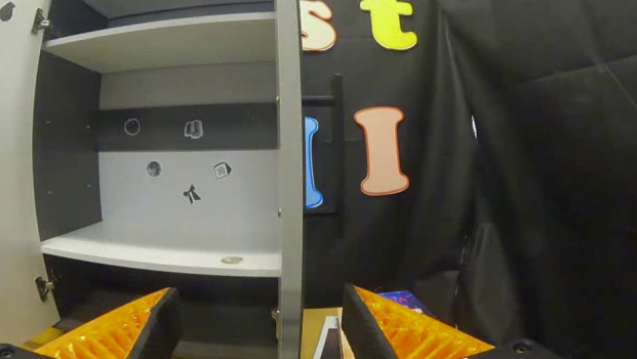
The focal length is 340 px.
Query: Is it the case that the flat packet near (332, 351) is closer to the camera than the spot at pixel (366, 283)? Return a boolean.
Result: true
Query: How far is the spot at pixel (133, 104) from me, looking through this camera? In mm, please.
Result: About 698 millimeters.
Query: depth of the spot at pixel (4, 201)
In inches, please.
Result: Around 14.4 inches.
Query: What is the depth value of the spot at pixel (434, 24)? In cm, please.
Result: That's 107.6 centimeters.
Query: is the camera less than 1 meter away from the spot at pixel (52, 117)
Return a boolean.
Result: true
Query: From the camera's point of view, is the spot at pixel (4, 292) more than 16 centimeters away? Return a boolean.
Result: true
